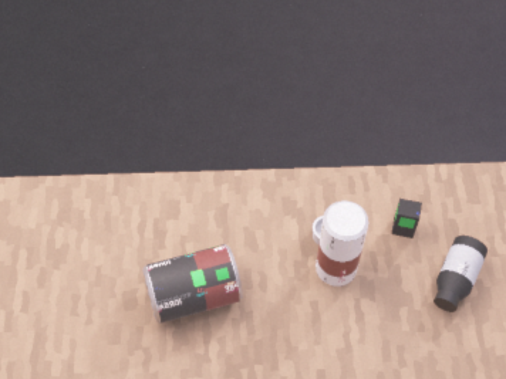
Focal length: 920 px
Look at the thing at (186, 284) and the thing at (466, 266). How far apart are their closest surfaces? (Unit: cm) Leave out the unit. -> 24
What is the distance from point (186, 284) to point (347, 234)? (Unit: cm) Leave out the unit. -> 20
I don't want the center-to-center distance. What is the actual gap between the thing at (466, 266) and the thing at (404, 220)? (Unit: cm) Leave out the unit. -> 5
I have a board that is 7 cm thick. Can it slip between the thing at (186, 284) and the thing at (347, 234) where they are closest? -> yes
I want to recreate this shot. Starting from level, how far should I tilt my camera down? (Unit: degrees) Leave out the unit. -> 59
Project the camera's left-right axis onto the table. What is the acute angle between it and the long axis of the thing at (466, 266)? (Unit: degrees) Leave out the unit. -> 63
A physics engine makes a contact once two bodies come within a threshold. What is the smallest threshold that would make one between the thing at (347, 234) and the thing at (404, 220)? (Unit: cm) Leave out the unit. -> 6
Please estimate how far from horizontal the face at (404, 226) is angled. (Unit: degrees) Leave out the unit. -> 90
